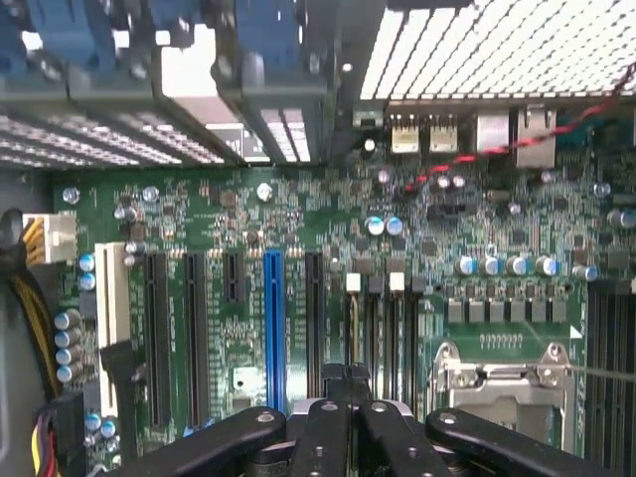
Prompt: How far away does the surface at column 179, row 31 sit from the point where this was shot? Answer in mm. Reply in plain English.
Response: The estimated depth of the surface at column 179, row 31 from the camera is 89 millimetres.

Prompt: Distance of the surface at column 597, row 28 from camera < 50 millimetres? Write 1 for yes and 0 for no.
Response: 0

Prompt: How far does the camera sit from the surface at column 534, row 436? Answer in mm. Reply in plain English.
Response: Looking through the camera, the surface at column 534, row 436 is about 203 millimetres away.

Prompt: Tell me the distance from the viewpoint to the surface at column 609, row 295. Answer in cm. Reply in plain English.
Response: Relative to the camera, the surface at column 609, row 295 sits at a depth of 19.7 centimetres.

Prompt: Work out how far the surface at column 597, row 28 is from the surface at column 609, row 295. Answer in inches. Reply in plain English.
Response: The 3D distance between the surface at column 597, row 28 and the surface at column 609, row 295 comes to 5.7 inches.

